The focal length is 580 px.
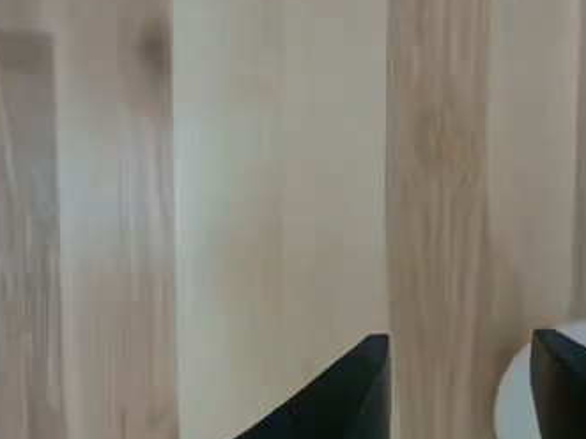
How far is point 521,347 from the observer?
26.1cm

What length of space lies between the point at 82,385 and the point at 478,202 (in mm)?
190

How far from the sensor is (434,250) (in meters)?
0.260

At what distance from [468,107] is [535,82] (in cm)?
3.6

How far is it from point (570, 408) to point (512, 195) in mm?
197

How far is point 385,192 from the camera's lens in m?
0.259

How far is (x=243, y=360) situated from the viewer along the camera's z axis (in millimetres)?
257

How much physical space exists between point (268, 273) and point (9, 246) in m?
0.102

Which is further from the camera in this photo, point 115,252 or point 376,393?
point 115,252

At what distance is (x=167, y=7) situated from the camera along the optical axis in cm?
25.6

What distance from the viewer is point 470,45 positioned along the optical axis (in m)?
0.260

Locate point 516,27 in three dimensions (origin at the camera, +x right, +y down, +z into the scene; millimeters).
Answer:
(105, -91, 261)

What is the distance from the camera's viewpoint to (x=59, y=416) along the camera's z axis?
25.5cm

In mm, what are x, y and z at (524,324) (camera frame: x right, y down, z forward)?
(112, 51, 261)

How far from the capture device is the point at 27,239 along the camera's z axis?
25.5 cm

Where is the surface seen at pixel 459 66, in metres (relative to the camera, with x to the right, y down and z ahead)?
(0.077, -0.071, 0.260)

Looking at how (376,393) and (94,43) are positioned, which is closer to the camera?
(376,393)

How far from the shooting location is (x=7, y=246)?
255 mm

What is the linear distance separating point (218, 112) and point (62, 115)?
0.061 meters

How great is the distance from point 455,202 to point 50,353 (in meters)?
0.185
